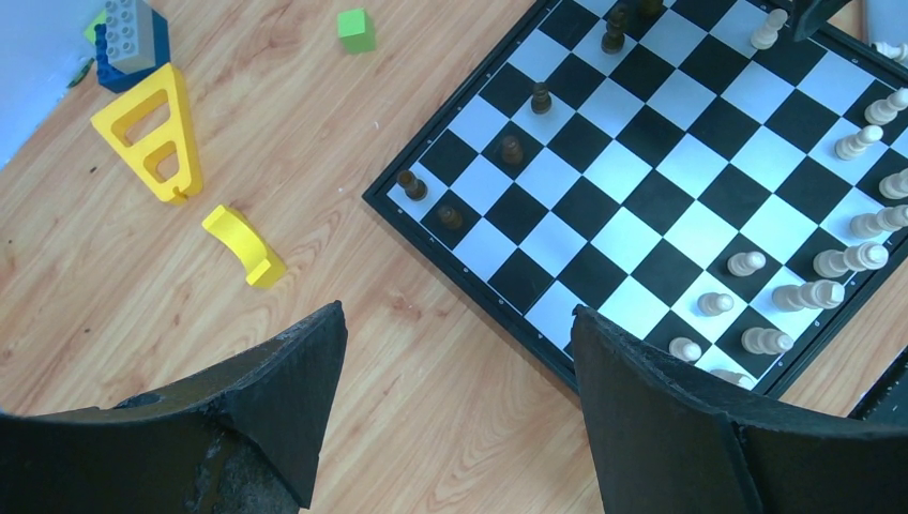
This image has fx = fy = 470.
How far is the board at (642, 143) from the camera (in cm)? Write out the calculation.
Real size ≈ 31.4 cm
Edges: (515, 27), (842, 325)
Size in pixels = √((842 - 515)² + (325 - 27)²) = 442 px
Depth = focal length × real size / size in pixels = 470 × 31.4 / 442 = 33.4 cm
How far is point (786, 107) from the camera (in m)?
0.323
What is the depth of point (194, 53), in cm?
44.9
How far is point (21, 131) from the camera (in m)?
0.470
